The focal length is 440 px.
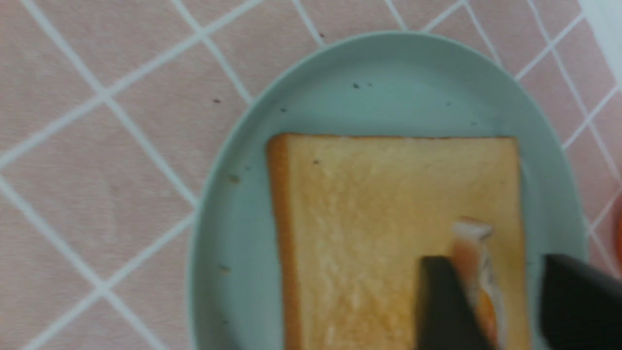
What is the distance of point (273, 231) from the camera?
0.582ft

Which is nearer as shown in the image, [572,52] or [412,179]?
[412,179]

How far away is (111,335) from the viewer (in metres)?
0.153

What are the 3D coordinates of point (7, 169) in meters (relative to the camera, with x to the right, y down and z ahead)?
(-0.101, -0.004, 0.143)

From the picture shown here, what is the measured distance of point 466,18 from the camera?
23.2cm

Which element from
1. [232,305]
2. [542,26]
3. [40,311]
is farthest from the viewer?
[542,26]

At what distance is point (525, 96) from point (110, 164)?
0.192m

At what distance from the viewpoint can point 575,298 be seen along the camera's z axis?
8.9 cm

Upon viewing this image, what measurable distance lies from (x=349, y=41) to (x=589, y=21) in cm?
18.0

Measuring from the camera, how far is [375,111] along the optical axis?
0.660ft

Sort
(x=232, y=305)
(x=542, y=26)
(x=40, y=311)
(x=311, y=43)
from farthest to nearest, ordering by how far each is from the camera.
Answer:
(x=542, y=26) > (x=311, y=43) > (x=232, y=305) > (x=40, y=311)

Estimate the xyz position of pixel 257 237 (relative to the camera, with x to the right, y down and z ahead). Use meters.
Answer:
(-0.025, 0.022, 0.174)

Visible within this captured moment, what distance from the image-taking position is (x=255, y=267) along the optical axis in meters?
0.173

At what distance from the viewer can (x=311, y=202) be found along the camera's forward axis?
163 millimetres

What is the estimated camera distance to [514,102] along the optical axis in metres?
0.223

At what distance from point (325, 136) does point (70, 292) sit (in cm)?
10.4

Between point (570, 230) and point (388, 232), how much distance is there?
13.3 cm

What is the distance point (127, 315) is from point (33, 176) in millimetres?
56

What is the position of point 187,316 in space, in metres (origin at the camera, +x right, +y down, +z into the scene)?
(-0.049, 0.050, 0.164)

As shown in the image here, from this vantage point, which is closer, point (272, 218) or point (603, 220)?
point (272, 218)

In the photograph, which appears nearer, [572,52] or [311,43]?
[311,43]

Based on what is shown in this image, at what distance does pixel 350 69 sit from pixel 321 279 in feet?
0.304

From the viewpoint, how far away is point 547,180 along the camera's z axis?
0.236 metres
